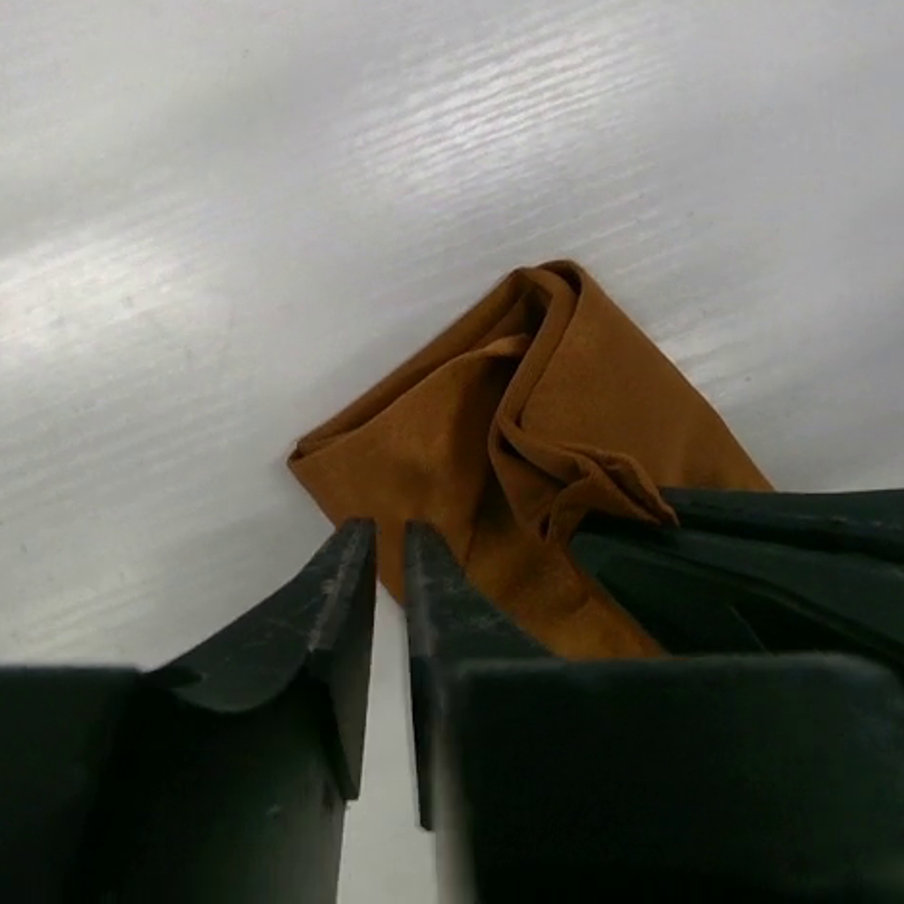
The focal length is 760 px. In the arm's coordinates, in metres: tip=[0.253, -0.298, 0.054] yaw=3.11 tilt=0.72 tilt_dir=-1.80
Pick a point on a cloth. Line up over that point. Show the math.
Cloth: at (538, 417)
Going straight down, the gripper lands at: (388, 534)
Offset right in the image ≈ 0.032 m
Offset up in the image ≈ 0.022 m
Image right, in the arm's axes = (cos(yaw), sin(yaw)) = (cos(3.11), sin(3.11)) = (-1.000, 0.032)
Image up, in the arm's axes = (-sin(yaw), cos(yaw)) = (-0.032, -1.000)
Move = offset right * image right + offset up * image up = 0.032 * (-1.000, 0.032) + 0.022 * (-0.032, -1.000) = (-0.033, -0.021) m
Target = tip + move = (0.253, -0.298) + (-0.033, -0.021) = (0.220, -0.319) m
Length of the move = sqrt((-0.033)^2 + (-0.021)^2) = 0.039 m
Lined up already (within 0.02 m)? 0.039 >= 0.02, so no
